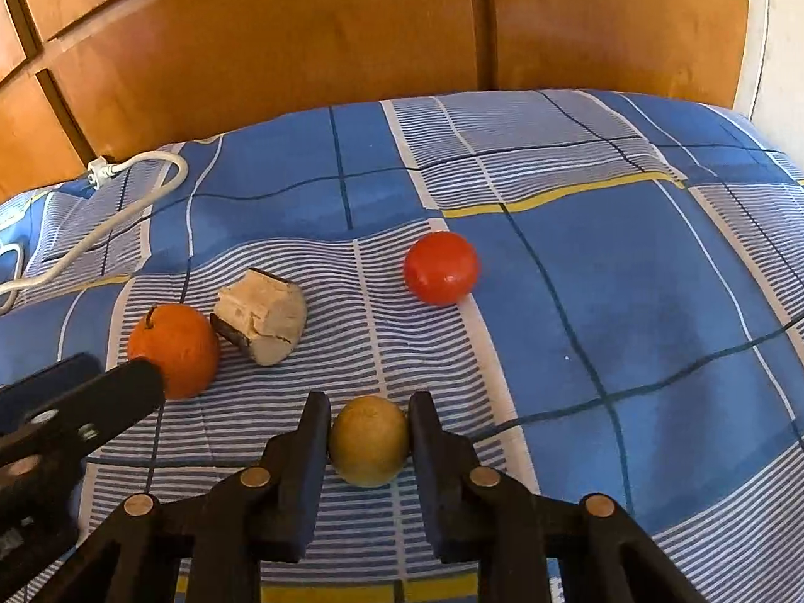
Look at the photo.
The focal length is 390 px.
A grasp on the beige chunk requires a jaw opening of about 34mm.
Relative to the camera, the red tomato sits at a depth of 140mm.
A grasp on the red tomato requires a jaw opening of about 28mm.
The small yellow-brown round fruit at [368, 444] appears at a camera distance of 100mm.
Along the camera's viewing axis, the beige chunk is 131mm out.
